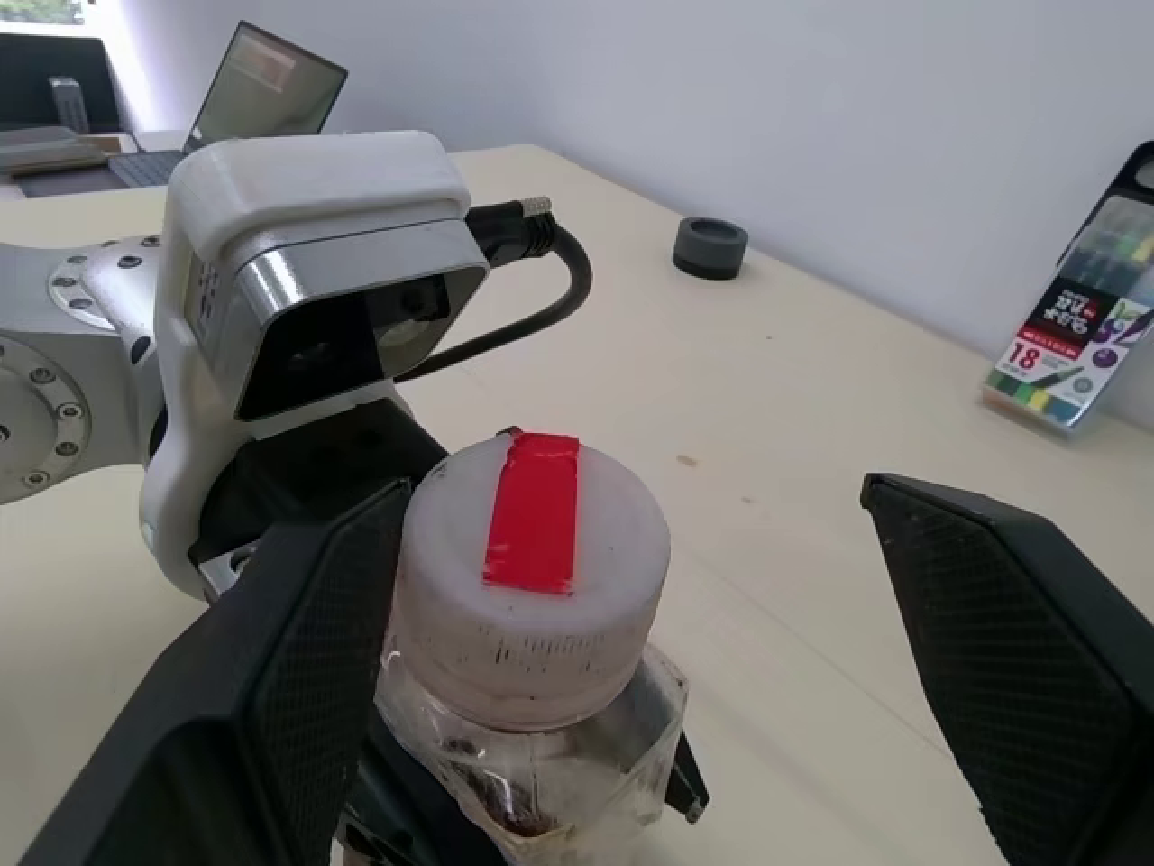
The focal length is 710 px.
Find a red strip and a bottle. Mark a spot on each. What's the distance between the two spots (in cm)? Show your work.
Red strip: at (534, 509), depth: about 10.3 cm
Bottle: at (531, 695), depth: about 9.8 cm
Gap in the image plane: about 2.5 cm
Depth gap = 10.3 - 9.8 = 0.5 cm
Distance = sqrt(gap in the image plane^2 + depth gap^2) = sqrt(2.5^2 + 0.5^2) = 2.5 cm
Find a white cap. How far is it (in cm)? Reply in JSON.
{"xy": [518, 659], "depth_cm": 9.4}
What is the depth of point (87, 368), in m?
0.183
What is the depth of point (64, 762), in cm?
22.9
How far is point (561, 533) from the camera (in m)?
0.101
